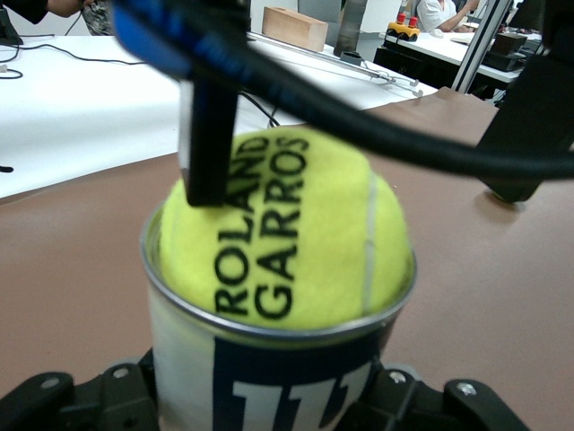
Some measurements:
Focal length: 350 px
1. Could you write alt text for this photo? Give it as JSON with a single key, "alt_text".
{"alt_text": "A yellow-green Roland Garros tennis ball sitting in the open top of a can, held between black gripper fingers above a brown surface."}
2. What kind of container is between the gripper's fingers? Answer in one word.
Can
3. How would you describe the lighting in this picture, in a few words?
Bright, with a washed-out white table
4. Calculate the distance from the dark label at (268, 377) to the point at (2, 189). In centimeters, please. Return JSON.
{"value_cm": 47.2}
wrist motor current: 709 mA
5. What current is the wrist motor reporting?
The wrist motor is reporting a current of 709 mA.
